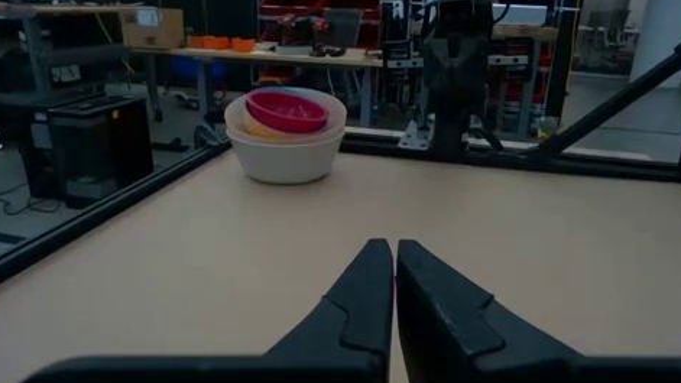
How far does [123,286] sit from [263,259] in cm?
12.8

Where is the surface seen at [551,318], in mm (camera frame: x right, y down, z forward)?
(177, 106, 386)

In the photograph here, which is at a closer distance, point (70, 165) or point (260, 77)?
point (70, 165)

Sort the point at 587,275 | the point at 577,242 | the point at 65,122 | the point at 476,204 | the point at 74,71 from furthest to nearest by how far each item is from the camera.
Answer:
1. the point at 74,71
2. the point at 65,122
3. the point at 476,204
4. the point at 577,242
5. the point at 587,275

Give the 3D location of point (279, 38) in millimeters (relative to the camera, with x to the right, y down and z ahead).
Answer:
(-408, -1036, 3156)

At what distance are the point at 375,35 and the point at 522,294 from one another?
325.6 cm

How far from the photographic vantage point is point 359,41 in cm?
342.0

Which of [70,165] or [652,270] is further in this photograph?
[70,165]

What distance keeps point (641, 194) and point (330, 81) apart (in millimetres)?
2535

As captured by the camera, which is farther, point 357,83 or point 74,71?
point 74,71

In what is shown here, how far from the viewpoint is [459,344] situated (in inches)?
2.43

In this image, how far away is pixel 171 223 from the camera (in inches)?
21.42

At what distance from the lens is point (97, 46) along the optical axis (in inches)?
134.18

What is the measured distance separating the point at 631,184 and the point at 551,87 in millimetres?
3373

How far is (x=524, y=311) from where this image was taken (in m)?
0.394

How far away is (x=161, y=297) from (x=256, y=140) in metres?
0.256

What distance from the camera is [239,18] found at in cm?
391.1

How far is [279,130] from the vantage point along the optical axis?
0.623 m

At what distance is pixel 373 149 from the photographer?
0.790 meters

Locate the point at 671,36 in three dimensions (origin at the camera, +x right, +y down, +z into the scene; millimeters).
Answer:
(3253, -1519, 4409)

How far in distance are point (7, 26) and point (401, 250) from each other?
4.293 m

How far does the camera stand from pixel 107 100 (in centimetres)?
265.9

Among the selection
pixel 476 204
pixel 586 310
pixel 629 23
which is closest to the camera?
pixel 586 310
